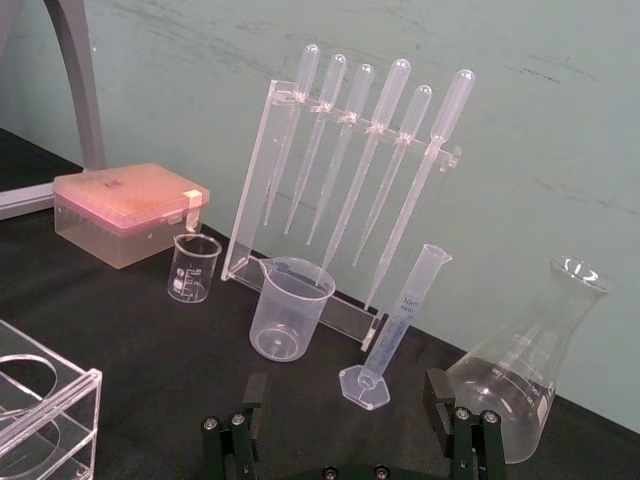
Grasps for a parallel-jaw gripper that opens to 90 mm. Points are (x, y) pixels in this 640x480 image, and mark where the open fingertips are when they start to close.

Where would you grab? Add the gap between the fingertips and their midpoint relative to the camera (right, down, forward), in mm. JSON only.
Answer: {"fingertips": [[238, 288], [336, 323]], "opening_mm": 83, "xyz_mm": [-29, 48, 314]}

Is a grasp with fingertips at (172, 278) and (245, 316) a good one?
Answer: No

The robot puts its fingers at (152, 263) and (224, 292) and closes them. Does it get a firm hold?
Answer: Yes

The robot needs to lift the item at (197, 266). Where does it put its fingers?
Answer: [[160, 255], [226, 292]]

